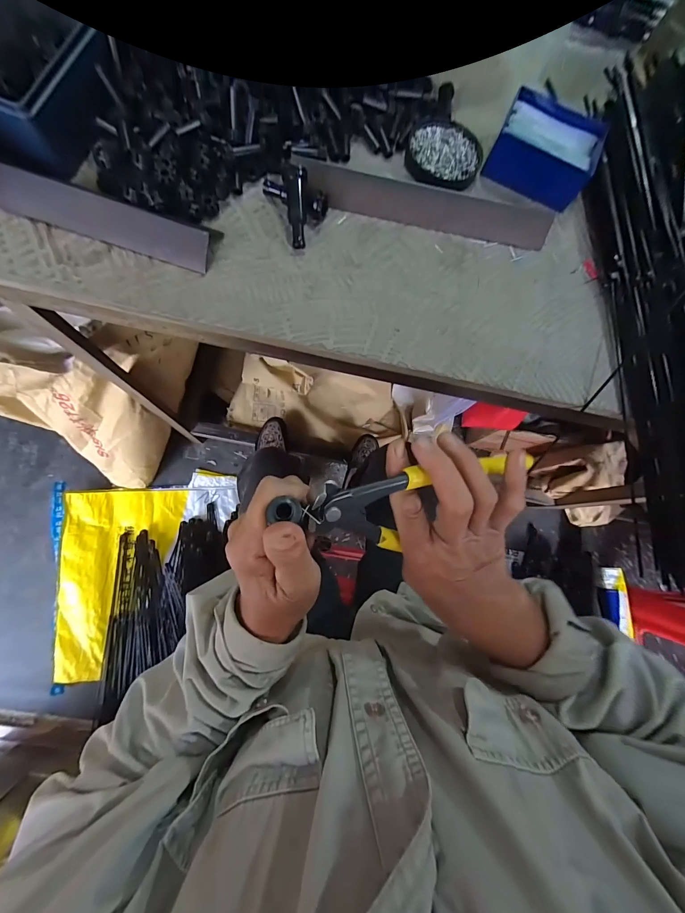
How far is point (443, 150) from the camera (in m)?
0.392
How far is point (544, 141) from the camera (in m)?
0.374
